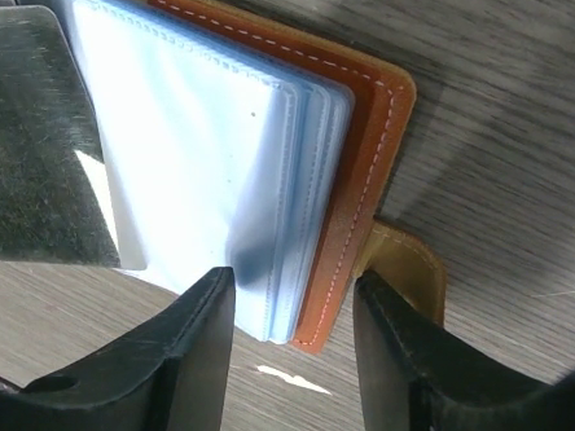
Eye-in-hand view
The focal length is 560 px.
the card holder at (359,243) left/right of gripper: Right.
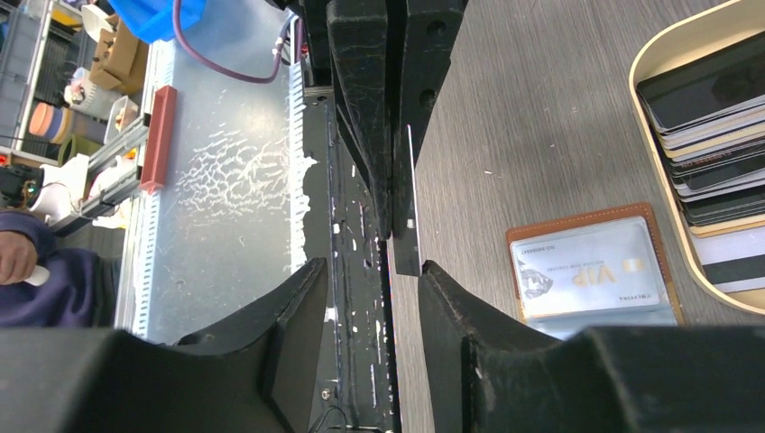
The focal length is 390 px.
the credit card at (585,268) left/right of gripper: Right.
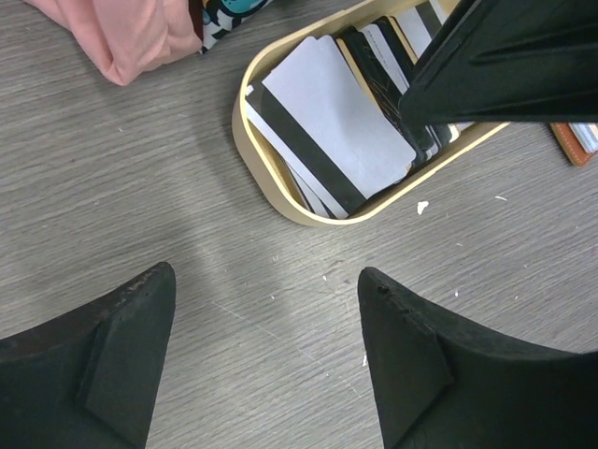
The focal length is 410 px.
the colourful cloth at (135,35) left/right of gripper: Left.
